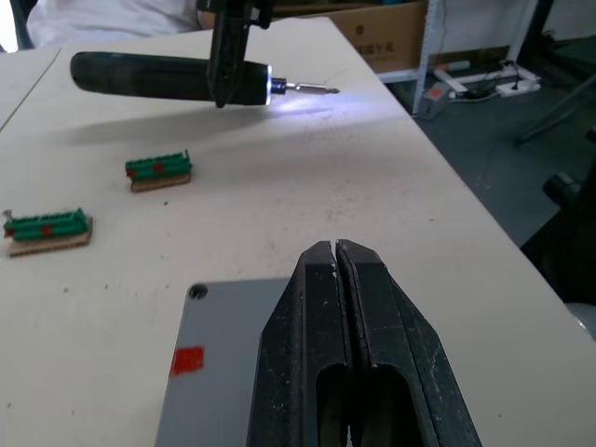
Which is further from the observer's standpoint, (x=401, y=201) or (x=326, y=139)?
(x=326, y=139)

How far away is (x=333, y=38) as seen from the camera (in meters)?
0.509

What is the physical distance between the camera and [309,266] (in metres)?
0.076

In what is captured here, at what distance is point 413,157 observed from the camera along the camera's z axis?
30.0 centimetres

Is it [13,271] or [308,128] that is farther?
[308,128]

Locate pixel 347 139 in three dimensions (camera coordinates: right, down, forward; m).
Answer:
(0.043, -0.073, 0.325)

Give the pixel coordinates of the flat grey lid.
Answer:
(217, 372)

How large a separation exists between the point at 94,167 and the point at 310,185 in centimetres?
18.8

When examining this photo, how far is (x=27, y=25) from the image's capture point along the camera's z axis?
32.77 inches

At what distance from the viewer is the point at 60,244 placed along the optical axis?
0.239 metres

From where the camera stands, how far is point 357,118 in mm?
349

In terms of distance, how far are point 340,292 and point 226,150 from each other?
26.9cm

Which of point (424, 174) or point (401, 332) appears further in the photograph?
point (424, 174)

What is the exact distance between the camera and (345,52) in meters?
0.466

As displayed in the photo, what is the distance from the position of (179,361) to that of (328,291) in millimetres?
87

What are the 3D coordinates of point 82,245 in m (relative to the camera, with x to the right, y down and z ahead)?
(-0.146, 0.016, 0.246)

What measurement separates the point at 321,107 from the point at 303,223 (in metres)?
0.164

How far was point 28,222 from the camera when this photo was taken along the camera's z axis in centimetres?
23.5
